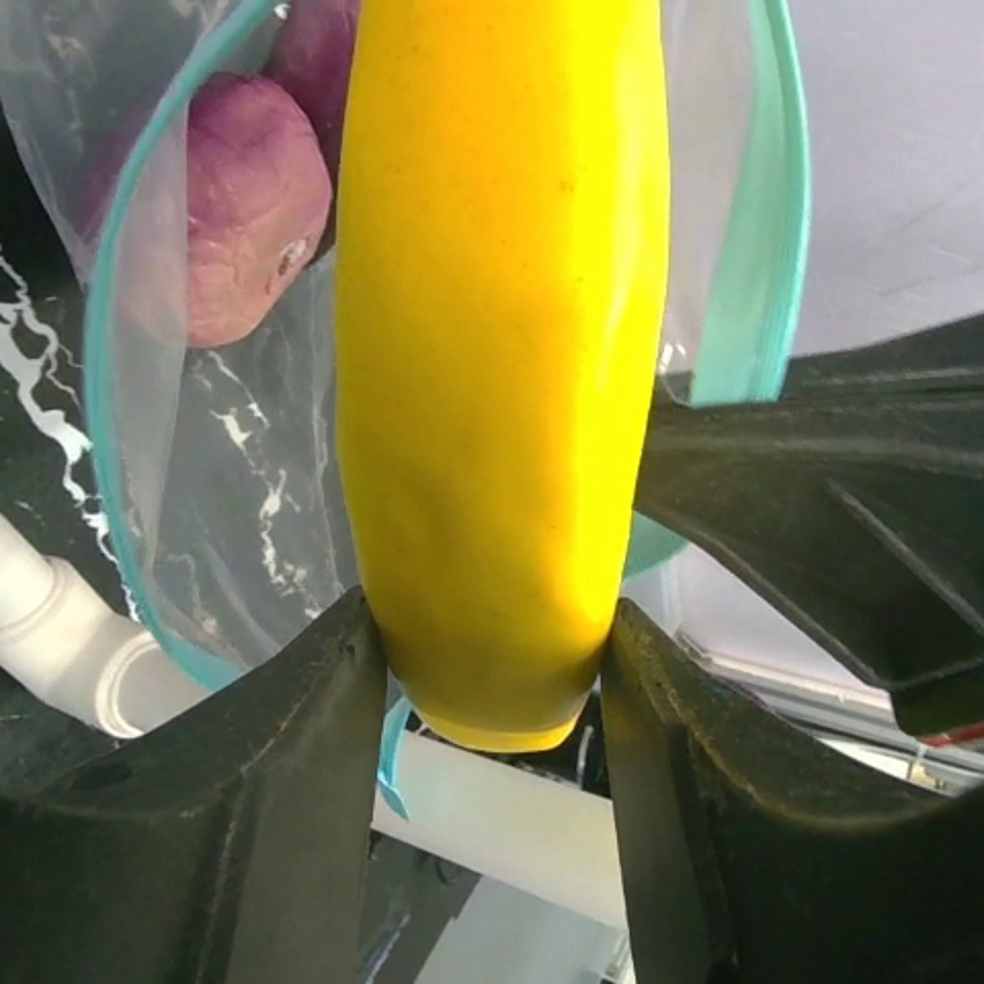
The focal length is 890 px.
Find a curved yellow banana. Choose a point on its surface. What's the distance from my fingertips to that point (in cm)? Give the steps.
Where the fingertips would meet: pixel (490, 606), depth ≈ 14.9 cm
Curved yellow banana: pixel (505, 169), depth ≈ 8.0 cm
Ahead = object depth − fingertip depth = 8.0 − 14.9 = -6.9 cm
Right of the fingertips ≈ 0.2 cm
Down from the fingertips ≈ -4.8 cm
Straight-line distance = √(ahead² + right² + down²) = √((-6.9)² + 0.2² + (-4.8)²) = 8.4 cm
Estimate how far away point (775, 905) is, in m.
0.05
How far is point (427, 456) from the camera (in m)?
0.10
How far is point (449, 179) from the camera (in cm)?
8.1
